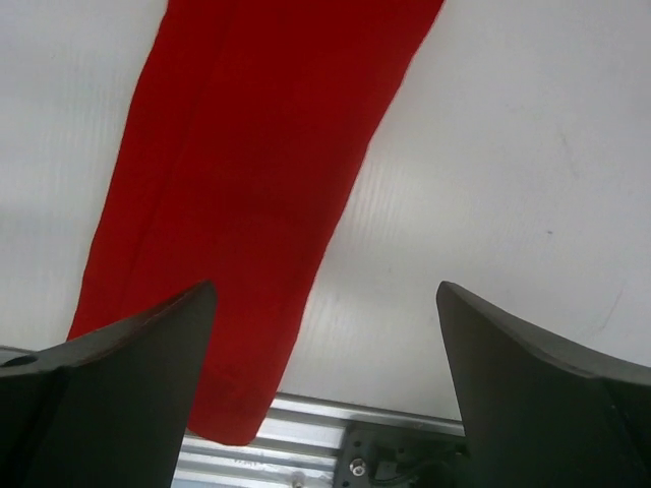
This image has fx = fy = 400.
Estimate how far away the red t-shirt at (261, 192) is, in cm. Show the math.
True size ≈ 16.4 cm
Edges: (124, 133), (336, 224)
Size in pixels = √((336 − 124)² + (224 − 133)²) = 231 px
Distance from the camera = focal length × true size ÷ size in pixels = 400 × 16.4 ÷ 231 = 28.4 cm
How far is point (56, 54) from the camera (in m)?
0.274
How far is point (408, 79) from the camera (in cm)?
29.8
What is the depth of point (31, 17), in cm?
26.9
